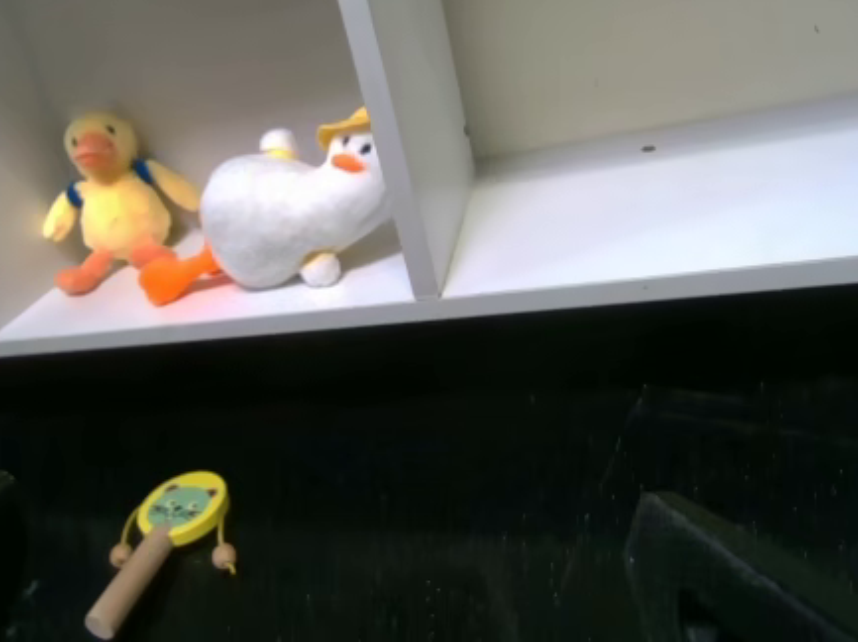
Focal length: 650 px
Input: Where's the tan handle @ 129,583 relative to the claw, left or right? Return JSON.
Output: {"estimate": "left"}
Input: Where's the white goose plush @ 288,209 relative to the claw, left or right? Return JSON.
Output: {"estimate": "left"}
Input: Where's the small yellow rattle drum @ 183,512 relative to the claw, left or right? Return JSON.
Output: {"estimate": "left"}
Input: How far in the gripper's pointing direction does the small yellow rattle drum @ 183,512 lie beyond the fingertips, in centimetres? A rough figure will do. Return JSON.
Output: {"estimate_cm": 17}
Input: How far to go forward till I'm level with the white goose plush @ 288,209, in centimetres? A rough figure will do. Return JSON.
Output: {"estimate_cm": 25}
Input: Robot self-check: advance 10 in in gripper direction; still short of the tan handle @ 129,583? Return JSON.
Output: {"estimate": false}
